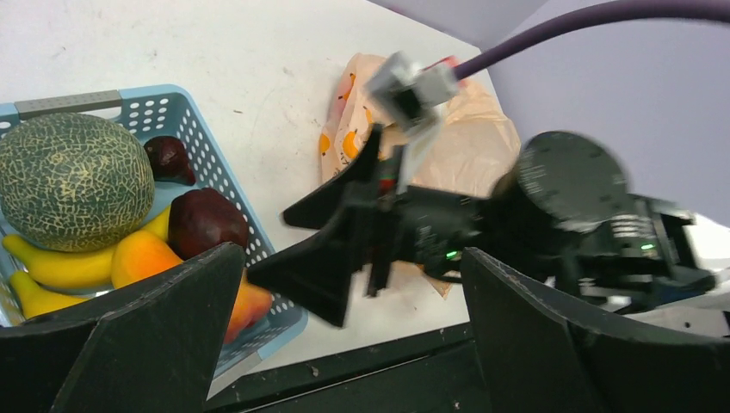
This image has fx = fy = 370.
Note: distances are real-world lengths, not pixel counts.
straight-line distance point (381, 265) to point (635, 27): 86.3 cm.
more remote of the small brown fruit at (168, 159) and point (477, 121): Point (477, 121).
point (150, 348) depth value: 8.6 cm.
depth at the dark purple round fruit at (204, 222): 35.5 cm.
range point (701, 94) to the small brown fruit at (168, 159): 90.5 cm.
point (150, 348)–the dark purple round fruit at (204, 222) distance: 28.8 cm.
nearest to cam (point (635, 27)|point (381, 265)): Point (381, 265).
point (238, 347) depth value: 38.3 cm.
